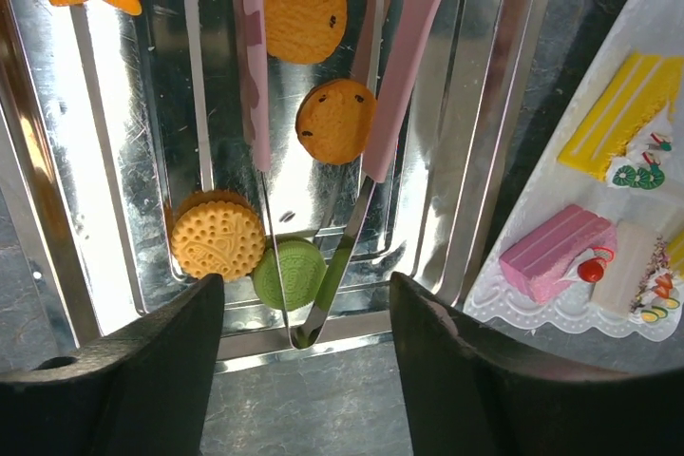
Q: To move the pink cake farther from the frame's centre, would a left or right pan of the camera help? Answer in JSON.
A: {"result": "left"}
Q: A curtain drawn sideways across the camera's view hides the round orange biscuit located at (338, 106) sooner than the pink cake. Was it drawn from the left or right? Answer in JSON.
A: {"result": "left"}
